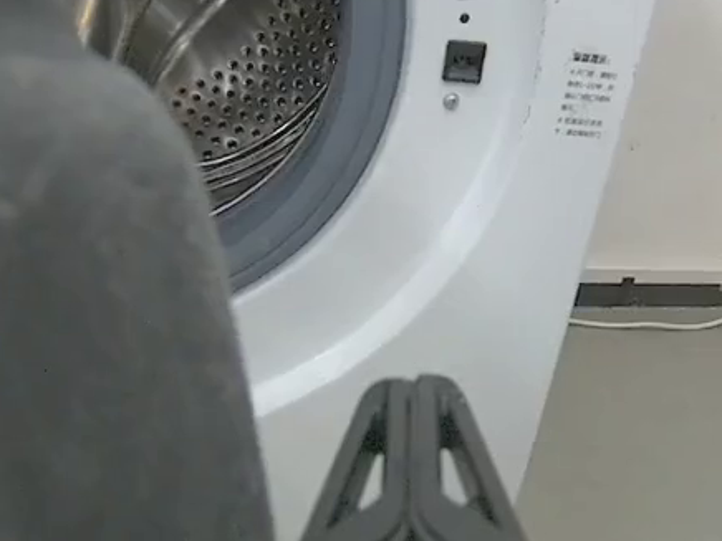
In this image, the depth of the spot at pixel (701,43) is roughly 101.7 cm.
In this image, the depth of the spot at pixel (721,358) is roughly 109.7 cm.
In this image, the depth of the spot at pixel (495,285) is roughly 49.4 cm.
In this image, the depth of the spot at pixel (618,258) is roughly 115.4 cm.
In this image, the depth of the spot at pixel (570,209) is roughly 47.5 cm.
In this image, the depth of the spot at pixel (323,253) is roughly 48.5 cm.
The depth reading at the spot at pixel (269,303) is 49.5 cm.
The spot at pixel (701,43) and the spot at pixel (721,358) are 42.6 cm apart.
